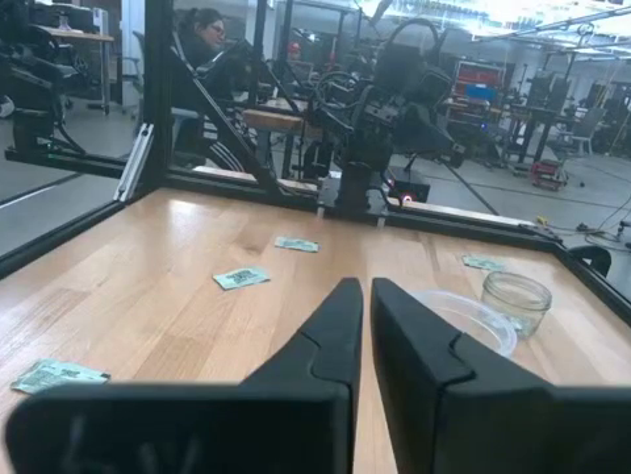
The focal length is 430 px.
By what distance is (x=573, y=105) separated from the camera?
411.6 centimetres

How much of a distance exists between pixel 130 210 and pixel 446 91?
19.67 inches

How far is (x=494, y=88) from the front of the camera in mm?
4058

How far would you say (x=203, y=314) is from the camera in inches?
16.68

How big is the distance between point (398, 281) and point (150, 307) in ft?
0.998

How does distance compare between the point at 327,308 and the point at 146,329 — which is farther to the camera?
the point at 146,329

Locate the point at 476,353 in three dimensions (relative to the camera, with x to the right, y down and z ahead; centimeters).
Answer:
(2.6, 1.8, 6.7)

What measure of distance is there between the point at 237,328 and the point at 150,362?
87 mm

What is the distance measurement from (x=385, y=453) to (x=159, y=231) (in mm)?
434

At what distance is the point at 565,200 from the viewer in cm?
402.4

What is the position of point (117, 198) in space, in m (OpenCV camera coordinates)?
(-0.313, -0.061, 0.678)

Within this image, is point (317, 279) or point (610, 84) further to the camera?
point (610, 84)

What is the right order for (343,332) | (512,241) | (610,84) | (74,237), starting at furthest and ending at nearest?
(610,84)
(512,241)
(74,237)
(343,332)

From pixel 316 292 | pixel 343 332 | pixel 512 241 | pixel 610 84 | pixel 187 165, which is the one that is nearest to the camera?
pixel 343 332

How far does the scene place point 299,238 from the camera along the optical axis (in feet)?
2.124

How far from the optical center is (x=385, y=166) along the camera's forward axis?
751 mm

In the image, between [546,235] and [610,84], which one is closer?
[546,235]

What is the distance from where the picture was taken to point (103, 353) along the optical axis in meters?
0.352

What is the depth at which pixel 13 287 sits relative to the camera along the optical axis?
420 millimetres

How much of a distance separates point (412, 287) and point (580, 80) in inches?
178.86

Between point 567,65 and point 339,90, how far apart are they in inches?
167.77

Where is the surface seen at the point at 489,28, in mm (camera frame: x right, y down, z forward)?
(1619, -1934, 3918)

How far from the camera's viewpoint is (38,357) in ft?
1.106
